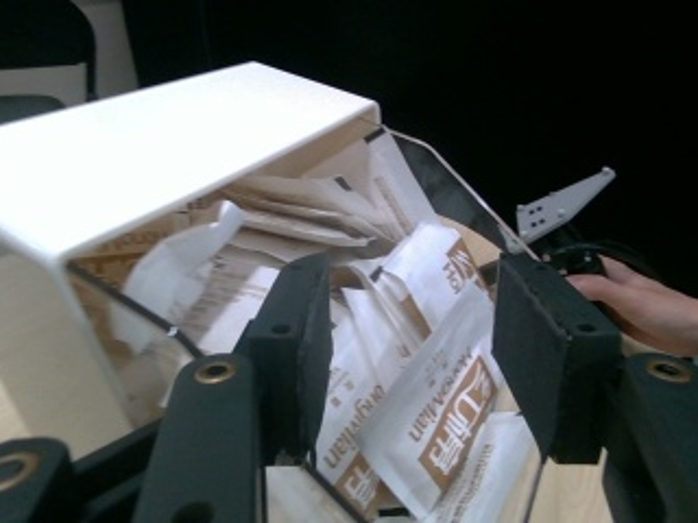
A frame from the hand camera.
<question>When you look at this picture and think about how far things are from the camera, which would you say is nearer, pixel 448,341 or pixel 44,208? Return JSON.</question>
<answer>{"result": "pixel 44,208"}</answer>
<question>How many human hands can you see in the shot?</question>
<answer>Just one</answer>
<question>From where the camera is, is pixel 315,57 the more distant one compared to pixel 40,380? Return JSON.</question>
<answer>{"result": true}</answer>
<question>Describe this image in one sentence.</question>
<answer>A gripper's two dark jaws reach toward an open white box full of white and brown printed packets, with a person's hand at the right against a dark background.</answer>
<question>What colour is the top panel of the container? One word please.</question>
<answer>White</answer>
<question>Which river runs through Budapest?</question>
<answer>The Danube</answer>
